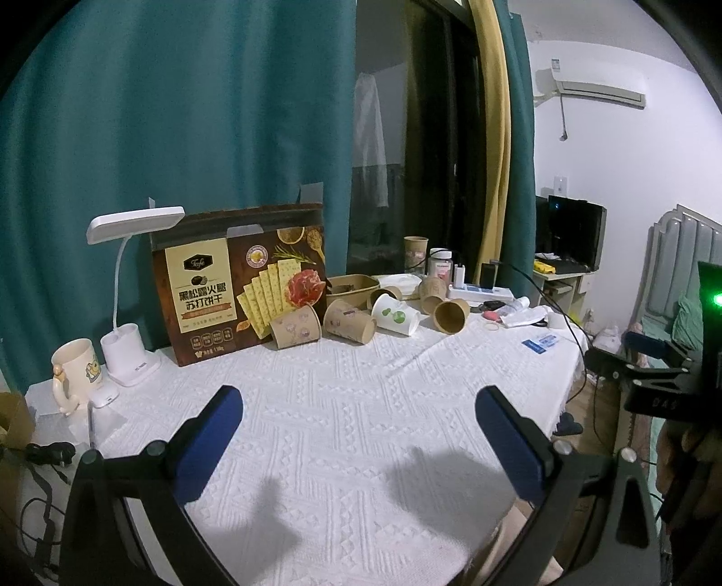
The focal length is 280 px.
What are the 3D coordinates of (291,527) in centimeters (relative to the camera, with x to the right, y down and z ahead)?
(-6.3, 21.0, 19.8)

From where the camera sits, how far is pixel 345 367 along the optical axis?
0.461 meters

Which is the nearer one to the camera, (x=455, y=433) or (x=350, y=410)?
(x=455, y=433)

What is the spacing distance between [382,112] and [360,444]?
1.631 metres

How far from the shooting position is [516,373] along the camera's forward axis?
16.79 inches

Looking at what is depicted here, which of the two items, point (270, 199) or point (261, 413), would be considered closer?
point (261, 413)

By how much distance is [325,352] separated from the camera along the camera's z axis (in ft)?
1.654

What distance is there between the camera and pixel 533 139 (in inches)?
39.34

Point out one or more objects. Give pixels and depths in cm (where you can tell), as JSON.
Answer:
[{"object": "white desk lamp", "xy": [123, 349], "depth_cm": 36.6}, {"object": "mug", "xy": [75, 370]}, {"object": "brown cracker box", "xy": [239, 283], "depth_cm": 46.3}]

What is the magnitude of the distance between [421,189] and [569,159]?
1.423m

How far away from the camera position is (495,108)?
2.763 feet

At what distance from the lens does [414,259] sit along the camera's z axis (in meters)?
0.813

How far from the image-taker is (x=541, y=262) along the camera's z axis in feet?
4.203

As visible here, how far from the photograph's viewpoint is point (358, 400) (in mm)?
385

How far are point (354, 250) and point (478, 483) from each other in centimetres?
130.7

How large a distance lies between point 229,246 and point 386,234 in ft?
3.799

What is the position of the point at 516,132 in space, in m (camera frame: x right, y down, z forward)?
(0.705, -0.779, 0.901)

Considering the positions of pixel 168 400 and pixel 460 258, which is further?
pixel 460 258
